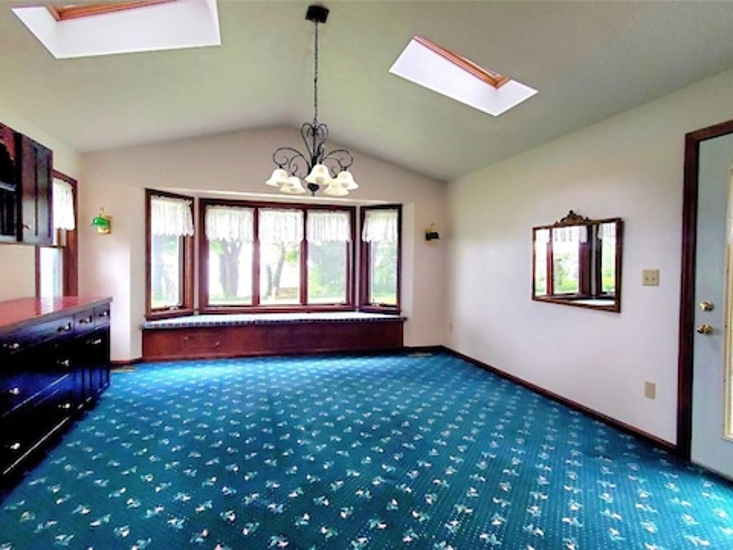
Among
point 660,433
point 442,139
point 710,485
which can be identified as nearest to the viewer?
point 710,485

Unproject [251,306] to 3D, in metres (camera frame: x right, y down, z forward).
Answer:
(-1.59, 0.43, 5.35)

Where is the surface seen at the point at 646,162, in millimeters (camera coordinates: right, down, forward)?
(1931, -779, 2872)

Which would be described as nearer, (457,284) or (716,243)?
(716,243)

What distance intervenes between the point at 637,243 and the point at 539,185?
1103 mm

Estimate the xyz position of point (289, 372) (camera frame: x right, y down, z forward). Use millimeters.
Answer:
(-864, 1070, 4353)

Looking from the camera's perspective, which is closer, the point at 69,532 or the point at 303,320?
the point at 69,532

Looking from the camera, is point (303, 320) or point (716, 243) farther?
point (303, 320)

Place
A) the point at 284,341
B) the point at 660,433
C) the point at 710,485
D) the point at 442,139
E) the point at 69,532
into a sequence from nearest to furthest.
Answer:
the point at 69,532
the point at 710,485
the point at 660,433
the point at 442,139
the point at 284,341

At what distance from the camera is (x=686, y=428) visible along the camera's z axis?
8.55ft

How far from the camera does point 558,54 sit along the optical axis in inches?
99.7

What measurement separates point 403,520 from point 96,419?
245 cm

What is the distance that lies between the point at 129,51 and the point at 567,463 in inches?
152

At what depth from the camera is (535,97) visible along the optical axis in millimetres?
3044

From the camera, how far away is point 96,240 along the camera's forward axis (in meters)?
4.23

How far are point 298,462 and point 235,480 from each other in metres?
0.39

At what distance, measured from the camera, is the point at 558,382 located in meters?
3.61

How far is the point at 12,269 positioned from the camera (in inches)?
119

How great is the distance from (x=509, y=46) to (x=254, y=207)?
369cm

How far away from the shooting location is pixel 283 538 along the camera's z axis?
1.74m

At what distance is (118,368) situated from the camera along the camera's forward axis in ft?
13.9

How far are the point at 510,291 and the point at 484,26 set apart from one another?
2565mm

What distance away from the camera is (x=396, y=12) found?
2.47m
